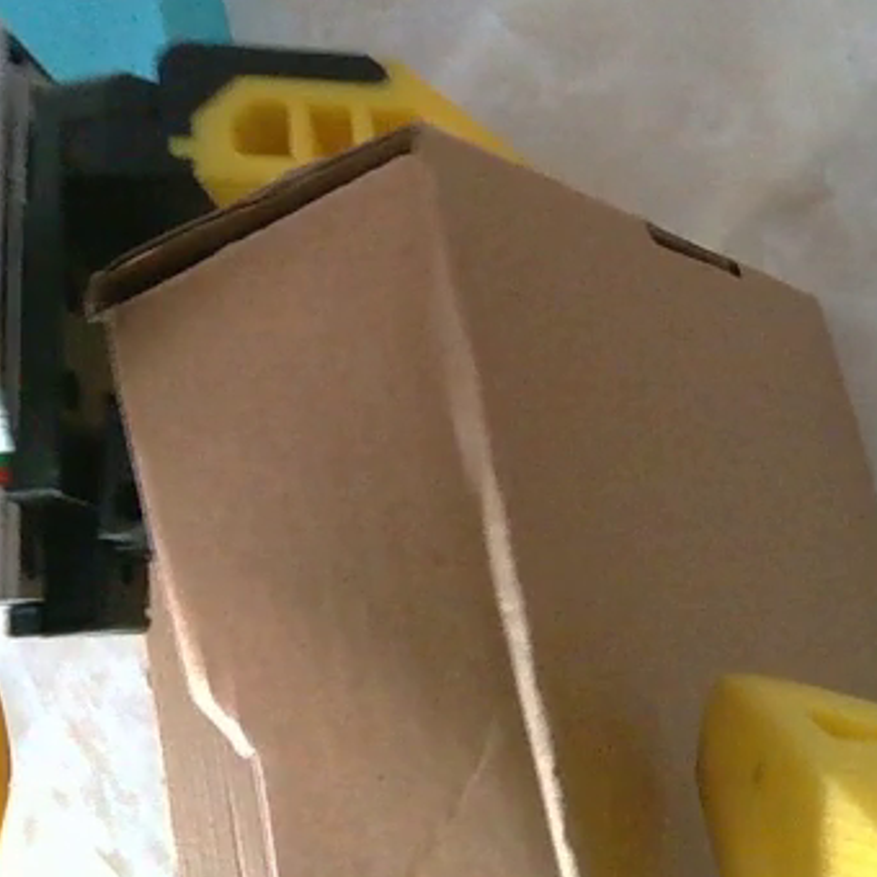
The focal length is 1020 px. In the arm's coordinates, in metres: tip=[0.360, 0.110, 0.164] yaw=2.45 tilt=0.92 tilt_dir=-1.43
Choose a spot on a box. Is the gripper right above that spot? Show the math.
Box: at (499, 463)
Going straight down, the gripper lands at: (401, 714)
Offset right in the picture ~ 0.009 m
Offset up in the picture ~ 0.025 m
Picture right, in the arm's axes = (cos(yaw), sin(yaw)) = (cos(2.45), sin(2.45)) = (-0.770, 0.638)
Picture up, in the arm's axes = (-sin(yaw), cos(yaw)) = (-0.638, -0.770)
Move = offset right * picture right + offset up * picture up = 0.009 * (-0.770, 0.638) + 0.025 * (-0.638, -0.770) = (-0.023, -0.014) m
New position = tip + move = (0.360, 0.110) + (-0.023, -0.014) = (0.337, 0.096) m
Length of the move = sqrt((-0.023)**2 + (-0.014)**2) = 0.027 m
Lined up (within 0.02 m)? 0.027 >= 0.02, so no
